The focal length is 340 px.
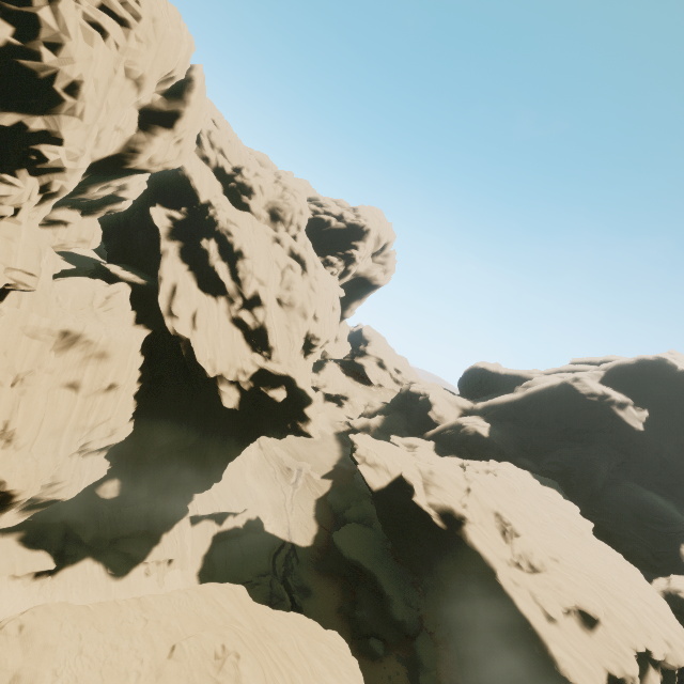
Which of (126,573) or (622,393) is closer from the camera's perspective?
(126,573)

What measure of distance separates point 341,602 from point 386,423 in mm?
39617

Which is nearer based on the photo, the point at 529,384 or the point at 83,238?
the point at 83,238

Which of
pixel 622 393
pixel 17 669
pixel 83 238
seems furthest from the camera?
pixel 622 393

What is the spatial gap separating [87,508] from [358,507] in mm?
38952

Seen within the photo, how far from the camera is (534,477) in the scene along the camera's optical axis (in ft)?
168

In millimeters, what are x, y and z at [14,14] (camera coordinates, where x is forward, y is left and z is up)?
(16469, 15774, 15774)

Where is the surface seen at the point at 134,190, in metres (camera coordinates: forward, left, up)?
(33.78, 20.53, 14.94)

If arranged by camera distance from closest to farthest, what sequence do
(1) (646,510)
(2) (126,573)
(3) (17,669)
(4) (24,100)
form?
(3) (17,669)
(4) (24,100)
(2) (126,573)
(1) (646,510)

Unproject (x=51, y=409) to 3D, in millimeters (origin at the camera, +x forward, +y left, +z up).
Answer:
(23344, 19806, -4632)

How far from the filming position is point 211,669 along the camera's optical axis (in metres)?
15.6

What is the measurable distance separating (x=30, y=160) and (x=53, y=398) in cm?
1482

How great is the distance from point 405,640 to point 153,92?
55.4 metres

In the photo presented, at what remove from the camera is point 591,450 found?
56438mm

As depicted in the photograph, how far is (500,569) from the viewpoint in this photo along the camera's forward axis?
32.4 metres

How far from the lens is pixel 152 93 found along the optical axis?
2569 centimetres

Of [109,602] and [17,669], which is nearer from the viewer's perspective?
[17,669]

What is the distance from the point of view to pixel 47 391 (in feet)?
75.8

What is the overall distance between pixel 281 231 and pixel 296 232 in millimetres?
2531

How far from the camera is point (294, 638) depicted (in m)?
21.7

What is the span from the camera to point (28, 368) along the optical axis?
780 inches

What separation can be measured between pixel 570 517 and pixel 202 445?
4634 cm

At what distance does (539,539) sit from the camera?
36.5 metres
